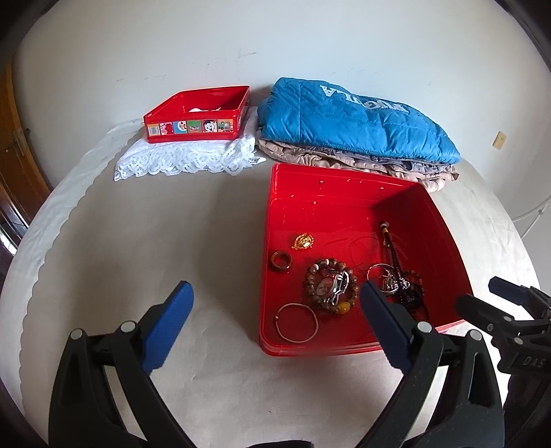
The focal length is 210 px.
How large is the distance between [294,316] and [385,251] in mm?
167

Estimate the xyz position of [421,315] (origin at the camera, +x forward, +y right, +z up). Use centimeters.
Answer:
(21.2, 19.0, -11.6)

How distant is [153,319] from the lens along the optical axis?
2.76 inches

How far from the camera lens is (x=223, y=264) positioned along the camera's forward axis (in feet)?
0.82

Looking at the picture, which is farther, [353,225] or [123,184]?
[123,184]

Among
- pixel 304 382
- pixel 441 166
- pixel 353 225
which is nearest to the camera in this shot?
pixel 304 382

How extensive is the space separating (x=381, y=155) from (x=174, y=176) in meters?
0.40

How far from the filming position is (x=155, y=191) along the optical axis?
32.9 cm

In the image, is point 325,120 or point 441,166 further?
point 441,166

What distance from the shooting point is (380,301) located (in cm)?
8.6

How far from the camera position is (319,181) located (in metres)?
0.30

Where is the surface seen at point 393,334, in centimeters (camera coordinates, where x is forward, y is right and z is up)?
(6.8, 4.7, -4.4)

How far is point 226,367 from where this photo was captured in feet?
0.56

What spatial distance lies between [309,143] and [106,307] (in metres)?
0.42

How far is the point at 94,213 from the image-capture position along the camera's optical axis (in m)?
0.29

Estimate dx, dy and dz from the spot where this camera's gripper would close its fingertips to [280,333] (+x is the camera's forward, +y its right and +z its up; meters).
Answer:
(0.071, 0.005, -0.076)

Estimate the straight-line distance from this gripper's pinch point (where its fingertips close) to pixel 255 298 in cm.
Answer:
10.7

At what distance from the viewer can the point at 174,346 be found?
0.18 meters

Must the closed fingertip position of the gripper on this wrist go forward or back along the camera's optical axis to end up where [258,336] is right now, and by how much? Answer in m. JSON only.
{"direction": "forward", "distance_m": 0.066}

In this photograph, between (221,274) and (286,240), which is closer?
(221,274)

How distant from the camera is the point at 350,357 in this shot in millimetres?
184

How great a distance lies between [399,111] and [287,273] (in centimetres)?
43.9

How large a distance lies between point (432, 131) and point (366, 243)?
35.0 cm

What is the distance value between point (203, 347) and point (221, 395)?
55mm

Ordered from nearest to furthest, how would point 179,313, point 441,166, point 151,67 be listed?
point 179,313 → point 441,166 → point 151,67

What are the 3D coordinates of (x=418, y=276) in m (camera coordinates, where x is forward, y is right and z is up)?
(0.248, 0.204, -0.071)

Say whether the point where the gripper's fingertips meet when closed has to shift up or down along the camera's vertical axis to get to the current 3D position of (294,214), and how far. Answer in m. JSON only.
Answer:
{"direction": "up", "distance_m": 0.052}
